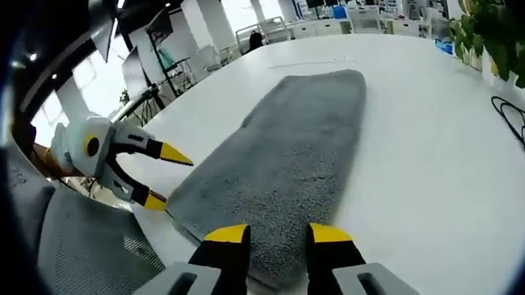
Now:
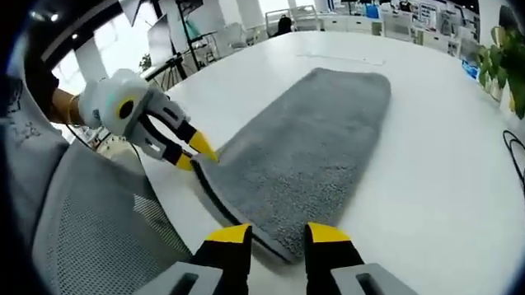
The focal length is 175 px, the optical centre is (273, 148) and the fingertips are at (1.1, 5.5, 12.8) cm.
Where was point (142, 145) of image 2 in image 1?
[112, 187]
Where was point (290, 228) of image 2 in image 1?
[268, 252]
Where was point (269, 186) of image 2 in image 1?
[245, 210]
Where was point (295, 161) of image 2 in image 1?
[269, 178]
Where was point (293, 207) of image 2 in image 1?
[271, 229]
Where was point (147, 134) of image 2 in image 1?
[115, 177]
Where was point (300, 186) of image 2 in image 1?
[276, 205]
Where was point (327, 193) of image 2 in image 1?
[306, 209]
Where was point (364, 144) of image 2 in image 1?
[343, 146]
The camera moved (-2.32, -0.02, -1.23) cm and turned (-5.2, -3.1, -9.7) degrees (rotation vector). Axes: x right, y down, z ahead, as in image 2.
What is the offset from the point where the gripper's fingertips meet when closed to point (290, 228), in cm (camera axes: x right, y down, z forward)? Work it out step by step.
Same point in image 1: (268, 252)
Lens distortion: too large to triangulate
Depth ≈ 13.6 cm
Right of the camera ≈ 1.5 cm
Down from the camera ≈ 6.7 cm
From the fingertips = (right, down, depth) - fingertips = (1.5, 6.7, 13.6) - (1.1, 5.5, 12.8) = (0.4, 1.2, 0.8) cm
If I closed now, would that point be between the fingertips? maybe
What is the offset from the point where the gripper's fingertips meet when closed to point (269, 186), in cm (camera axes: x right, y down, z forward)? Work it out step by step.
Same point in image 1: (245, 210)
Lens distortion: too large to triangulate
Depth ≈ 17.6 cm
Right of the camera = (x - centre x) · depth / focal length = (269 - 273) · 17.6 / 175 = -0.4 cm
Down from the camera = (y - centre y) · depth / focal length = (186 - 148) · 17.6 / 175 = 3.8 cm
From the fingertips = (right, down, depth) - fingertips = (-0.4, 3.8, 17.6) - (1.1, 5.5, 12.8) = (-1.5, -1.7, 4.8) cm
If I closed now, would that point be between the fingertips? no
